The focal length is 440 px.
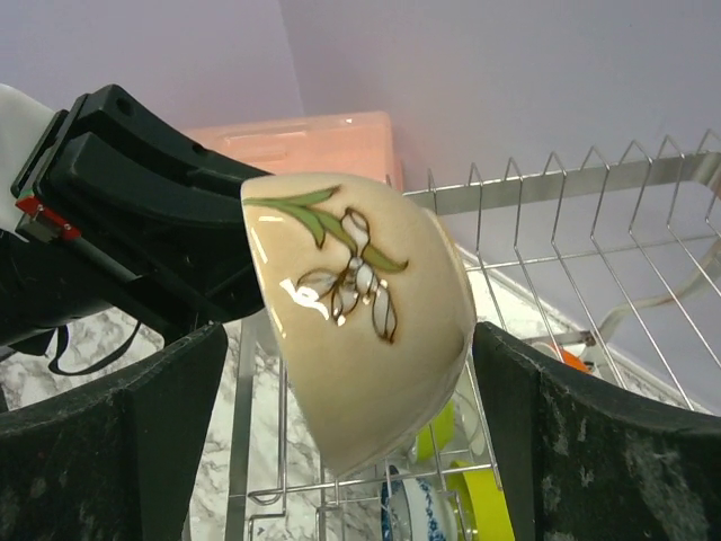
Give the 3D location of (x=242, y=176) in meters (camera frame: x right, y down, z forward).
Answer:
(-0.053, -0.043, 0.193)

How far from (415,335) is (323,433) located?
0.122 feet

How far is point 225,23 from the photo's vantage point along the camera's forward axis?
734 mm

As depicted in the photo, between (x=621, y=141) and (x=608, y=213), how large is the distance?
0.093m

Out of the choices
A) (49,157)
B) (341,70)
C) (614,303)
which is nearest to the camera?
(49,157)

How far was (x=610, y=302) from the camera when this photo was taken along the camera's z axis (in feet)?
1.978

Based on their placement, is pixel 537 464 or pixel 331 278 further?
pixel 331 278

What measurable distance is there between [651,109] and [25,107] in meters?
0.496

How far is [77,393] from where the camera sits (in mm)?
88

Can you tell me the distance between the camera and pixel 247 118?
85.4 cm

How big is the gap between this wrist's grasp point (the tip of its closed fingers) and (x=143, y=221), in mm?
89

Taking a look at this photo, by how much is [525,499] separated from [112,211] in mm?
157

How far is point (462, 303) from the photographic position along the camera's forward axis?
5.60 inches

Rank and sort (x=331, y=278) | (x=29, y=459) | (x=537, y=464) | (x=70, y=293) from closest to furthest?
(x=29, y=459)
(x=537, y=464)
(x=331, y=278)
(x=70, y=293)

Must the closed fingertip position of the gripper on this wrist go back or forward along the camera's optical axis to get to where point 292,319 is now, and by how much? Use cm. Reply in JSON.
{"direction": "back", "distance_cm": 3.1}

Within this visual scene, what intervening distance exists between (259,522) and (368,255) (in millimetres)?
528

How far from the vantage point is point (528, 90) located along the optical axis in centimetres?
51.5

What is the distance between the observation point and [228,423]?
0.623m

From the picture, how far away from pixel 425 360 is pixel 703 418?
0.071m

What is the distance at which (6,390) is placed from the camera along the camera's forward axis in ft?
2.293

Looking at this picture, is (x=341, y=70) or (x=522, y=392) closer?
(x=522, y=392)

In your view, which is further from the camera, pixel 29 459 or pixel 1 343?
pixel 1 343

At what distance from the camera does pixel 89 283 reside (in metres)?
0.169

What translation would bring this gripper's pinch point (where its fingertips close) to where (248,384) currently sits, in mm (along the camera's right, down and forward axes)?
(-65, 49, 122)

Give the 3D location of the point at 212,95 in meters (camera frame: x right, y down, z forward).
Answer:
(-0.271, -0.319, 0.784)

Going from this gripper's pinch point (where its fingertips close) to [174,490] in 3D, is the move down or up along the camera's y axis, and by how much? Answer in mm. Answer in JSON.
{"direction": "down", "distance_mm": 35}

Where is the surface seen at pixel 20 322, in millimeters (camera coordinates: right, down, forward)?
(-156, 22, 198)
